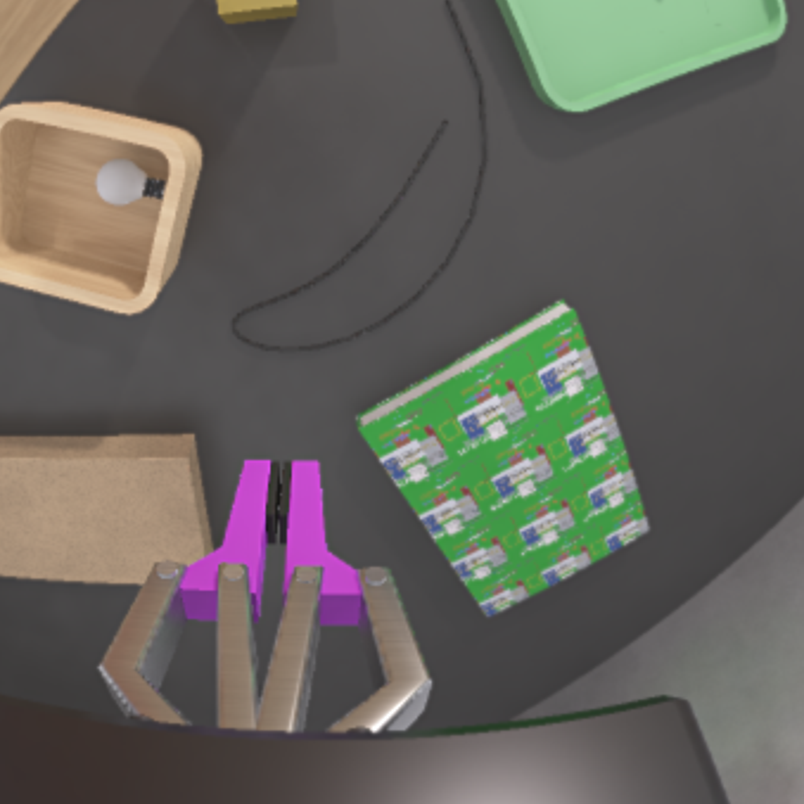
Operator: Distance and direction, both horizontal and vertical, from the gripper's aim to the box at pixel (x=62, y=503) in cm? A rough figure will do. Count right and down as positive.
Robot: [-17, 16]
Operator: For alignment with the book at pixel (x=513, y=461), would you move the gripper left or right?
Robot: right
Operator: Does aligning the hand with the bin at pixel (x=65, y=214) involve moving right?
Robot: no
